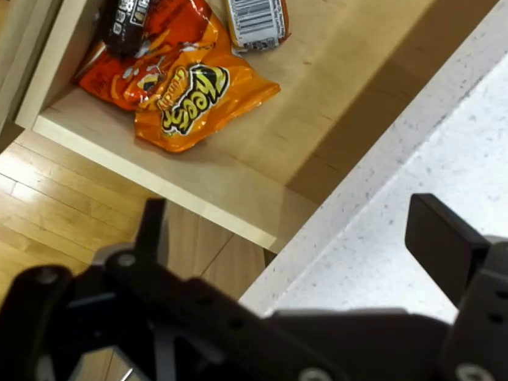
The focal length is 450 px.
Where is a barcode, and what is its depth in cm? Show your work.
Position in the image: (250, 2)
Endpoints: (233, 13), (270, 4)
Apparent size = √((270 - 233)² + (13 - 4)²) = 38 px
True size ≈ 2.5 cm
Distance from the camera = focal length · true size / apparent size = 450 · 2.5 / 38 = 29.6 cm
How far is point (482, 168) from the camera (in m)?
0.220
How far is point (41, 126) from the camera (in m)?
0.300
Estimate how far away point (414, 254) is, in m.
0.156
